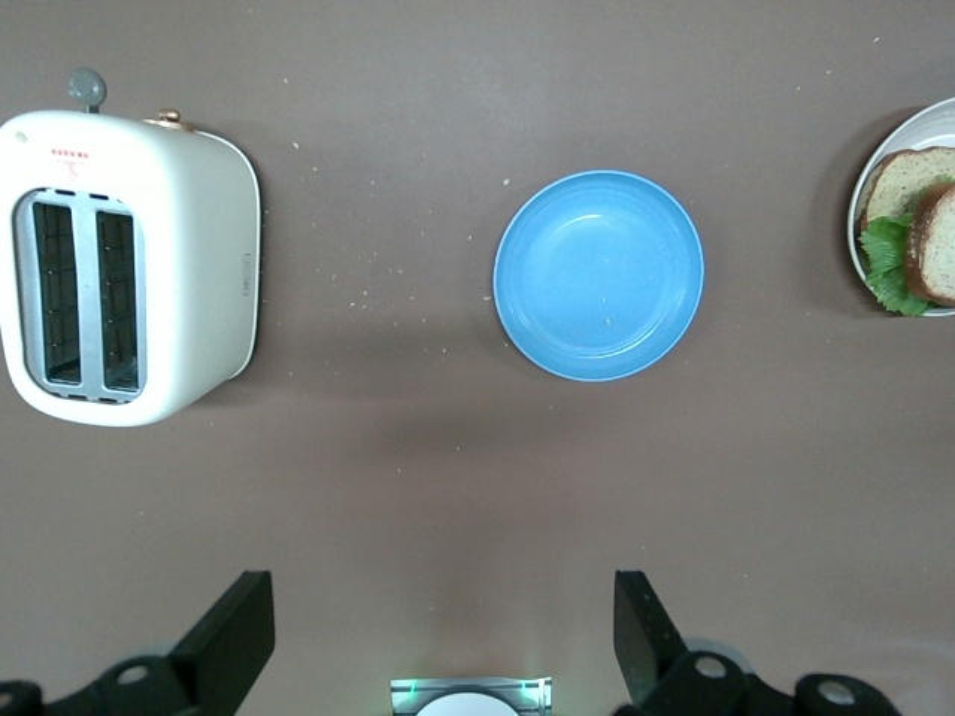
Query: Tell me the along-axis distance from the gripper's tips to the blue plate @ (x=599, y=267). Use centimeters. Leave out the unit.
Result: 41
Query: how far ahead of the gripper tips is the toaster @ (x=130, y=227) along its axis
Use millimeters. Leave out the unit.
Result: 275
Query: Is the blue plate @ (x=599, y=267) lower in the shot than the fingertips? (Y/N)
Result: N
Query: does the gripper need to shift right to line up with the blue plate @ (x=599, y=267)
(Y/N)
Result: Y
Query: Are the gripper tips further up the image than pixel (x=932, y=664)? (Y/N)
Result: Y
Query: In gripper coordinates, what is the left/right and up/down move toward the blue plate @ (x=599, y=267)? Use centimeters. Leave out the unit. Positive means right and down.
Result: (12, -12)
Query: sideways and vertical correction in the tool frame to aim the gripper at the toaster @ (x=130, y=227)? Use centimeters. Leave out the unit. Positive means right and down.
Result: (-25, -14)
